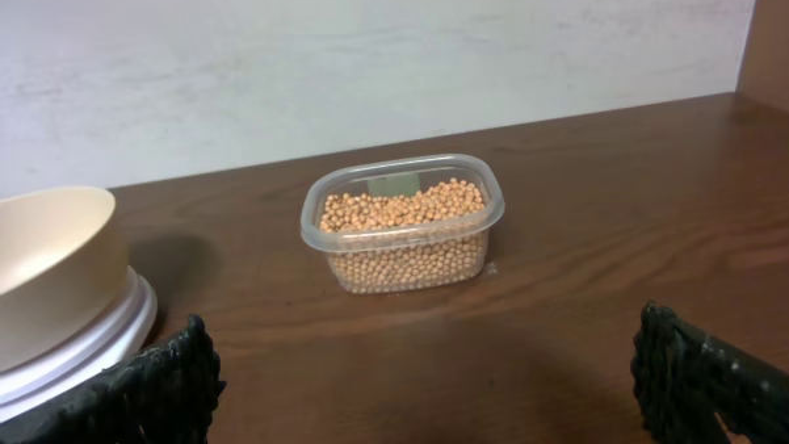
forward gap from the jaw tips along the gripper's axis to the bowl seen at (74,260): 6.2 in
required lateral move for the bowl seen at (74,260): left
